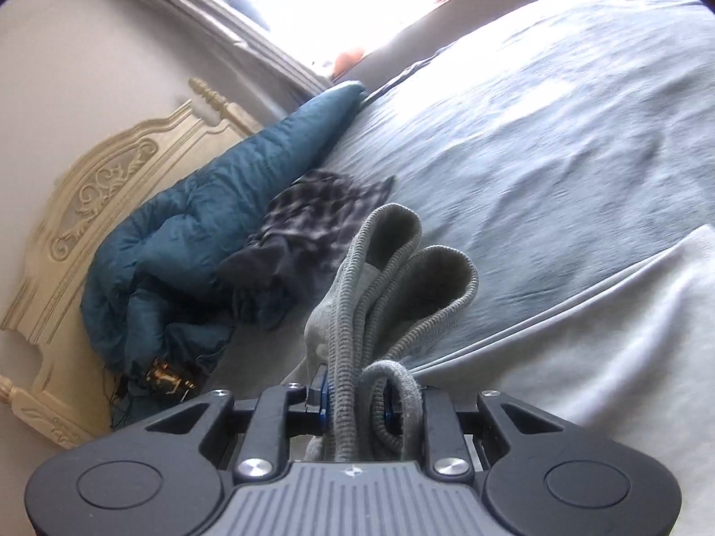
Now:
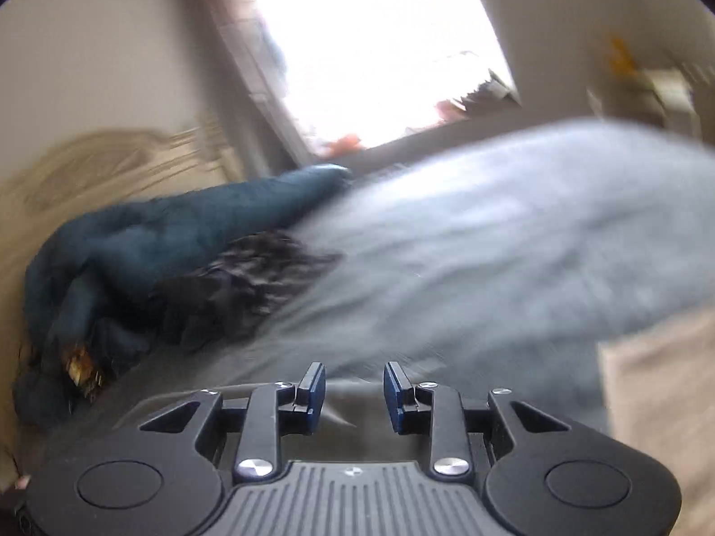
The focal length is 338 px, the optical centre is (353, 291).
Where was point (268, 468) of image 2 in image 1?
on the gripper
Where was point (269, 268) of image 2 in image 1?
[322, 214]
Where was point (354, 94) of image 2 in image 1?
[337, 7]
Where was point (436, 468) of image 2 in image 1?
on the gripper
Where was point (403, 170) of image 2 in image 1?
[420, 67]
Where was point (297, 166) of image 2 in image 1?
[308, 96]
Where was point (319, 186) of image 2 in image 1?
[339, 109]
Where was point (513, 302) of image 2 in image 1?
[604, 212]
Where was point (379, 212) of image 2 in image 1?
[415, 120]
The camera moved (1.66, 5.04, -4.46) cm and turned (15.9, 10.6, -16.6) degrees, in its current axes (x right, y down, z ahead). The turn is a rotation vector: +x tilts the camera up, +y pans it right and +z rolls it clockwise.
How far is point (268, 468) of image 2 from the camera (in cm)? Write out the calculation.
Same point in image 1: it moves with the camera, so can't triangulate
Depth by eye ≈ 5.7 cm
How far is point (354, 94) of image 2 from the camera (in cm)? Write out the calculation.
Same point in image 1: (337, 7)
Lens distortion: too large to triangulate
Depth by eye ≈ 222.1 cm
